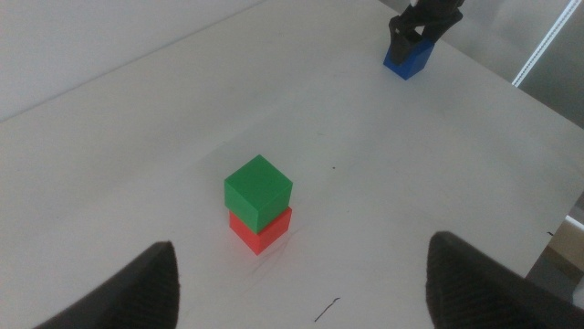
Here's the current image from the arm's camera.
Question: Camera-to-green cube range, in inches? Reply in plain English.
Answer: The distance from the camera to the green cube comes out to 16.1 in.

